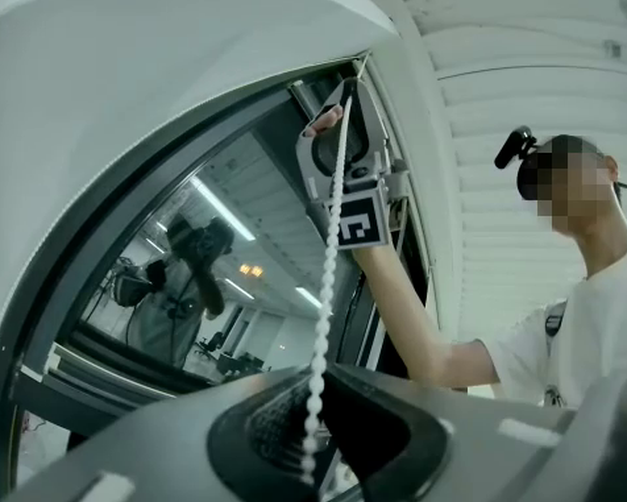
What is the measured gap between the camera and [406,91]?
2.768ft

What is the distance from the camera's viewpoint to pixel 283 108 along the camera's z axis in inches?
16.02

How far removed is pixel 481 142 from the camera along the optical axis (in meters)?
0.989

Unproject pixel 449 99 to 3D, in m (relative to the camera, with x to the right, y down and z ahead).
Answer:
(0.808, -0.946, 0.909)

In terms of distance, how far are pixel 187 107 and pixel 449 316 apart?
3.094m

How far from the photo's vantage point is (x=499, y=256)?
1.503 metres

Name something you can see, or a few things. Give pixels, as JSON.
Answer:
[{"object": "bead chain", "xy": [329, 264]}]

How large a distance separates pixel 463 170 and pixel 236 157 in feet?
5.076

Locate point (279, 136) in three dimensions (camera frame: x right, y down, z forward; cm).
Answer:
(-7.3, -24.8, 40.1)

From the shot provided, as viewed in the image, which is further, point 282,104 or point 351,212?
point 282,104

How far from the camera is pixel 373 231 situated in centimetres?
17.4

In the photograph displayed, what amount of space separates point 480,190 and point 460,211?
0.763 ft

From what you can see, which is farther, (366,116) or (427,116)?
(427,116)

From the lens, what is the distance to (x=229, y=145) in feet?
1.008

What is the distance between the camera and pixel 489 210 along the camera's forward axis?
127.4 centimetres

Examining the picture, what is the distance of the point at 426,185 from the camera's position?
1.191 metres

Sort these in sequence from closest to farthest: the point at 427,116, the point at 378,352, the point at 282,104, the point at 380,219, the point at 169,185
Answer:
the point at 380,219 → the point at 169,185 → the point at 282,104 → the point at 378,352 → the point at 427,116

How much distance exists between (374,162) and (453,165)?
1391mm
